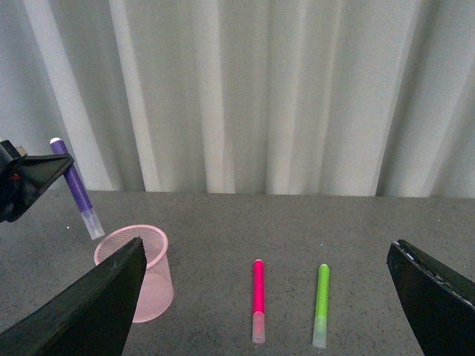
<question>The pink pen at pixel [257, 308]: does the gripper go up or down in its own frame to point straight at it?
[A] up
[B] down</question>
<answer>B</answer>
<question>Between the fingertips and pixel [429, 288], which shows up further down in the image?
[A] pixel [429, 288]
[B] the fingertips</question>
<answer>A</answer>
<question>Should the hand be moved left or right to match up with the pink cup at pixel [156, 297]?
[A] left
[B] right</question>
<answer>A</answer>
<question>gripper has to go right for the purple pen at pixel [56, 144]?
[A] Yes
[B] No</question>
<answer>B</answer>
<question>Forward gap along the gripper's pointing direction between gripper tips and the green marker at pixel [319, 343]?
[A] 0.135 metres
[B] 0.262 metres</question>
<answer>A</answer>
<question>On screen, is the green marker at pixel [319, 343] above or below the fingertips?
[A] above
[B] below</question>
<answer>B</answer>
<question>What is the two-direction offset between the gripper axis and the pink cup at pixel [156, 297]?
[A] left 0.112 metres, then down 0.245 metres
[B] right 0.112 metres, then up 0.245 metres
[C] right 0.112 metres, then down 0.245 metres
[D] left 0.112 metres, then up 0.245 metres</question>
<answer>A</answer>
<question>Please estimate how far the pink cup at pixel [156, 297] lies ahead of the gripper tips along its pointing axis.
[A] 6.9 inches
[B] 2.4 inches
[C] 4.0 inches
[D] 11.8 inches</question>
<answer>A</answer>
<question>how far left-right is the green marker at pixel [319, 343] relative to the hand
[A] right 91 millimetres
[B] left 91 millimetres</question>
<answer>A</answer>
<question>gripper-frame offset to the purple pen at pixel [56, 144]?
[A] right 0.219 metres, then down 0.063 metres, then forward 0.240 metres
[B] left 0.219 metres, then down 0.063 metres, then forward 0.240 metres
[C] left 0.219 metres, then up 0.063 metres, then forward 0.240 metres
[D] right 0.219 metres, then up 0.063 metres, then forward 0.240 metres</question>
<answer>B</answer>
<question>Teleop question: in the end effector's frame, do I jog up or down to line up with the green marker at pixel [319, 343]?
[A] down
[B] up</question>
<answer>A</answer>
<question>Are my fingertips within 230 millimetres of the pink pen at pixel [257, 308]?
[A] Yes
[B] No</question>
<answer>B</answer>
